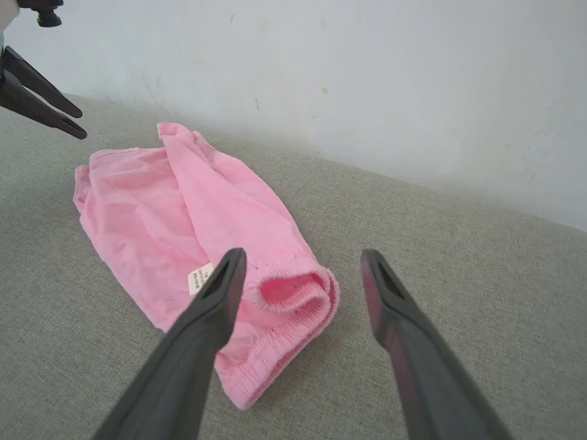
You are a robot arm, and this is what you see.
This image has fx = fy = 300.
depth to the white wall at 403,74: 373 millimeters
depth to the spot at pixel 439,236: 306 millimeters
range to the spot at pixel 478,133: 389 millimeters
